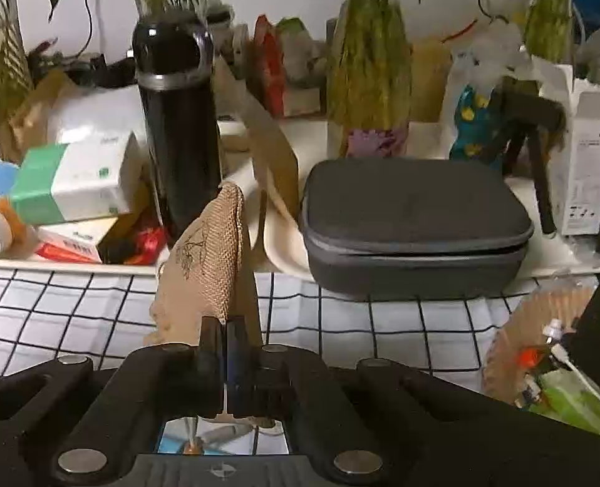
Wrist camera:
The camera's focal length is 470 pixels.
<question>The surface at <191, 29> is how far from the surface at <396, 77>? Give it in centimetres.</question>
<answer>Looks like 27 centimeters.</answer>
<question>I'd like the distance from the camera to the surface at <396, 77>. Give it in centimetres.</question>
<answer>Its depth is about 51 centimeters.</answer>
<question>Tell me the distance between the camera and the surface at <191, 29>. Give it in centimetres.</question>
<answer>I'd estimate 32 centimeters.</answer>
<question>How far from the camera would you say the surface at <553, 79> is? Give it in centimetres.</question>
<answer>42 centimeters, roughly.</answer>
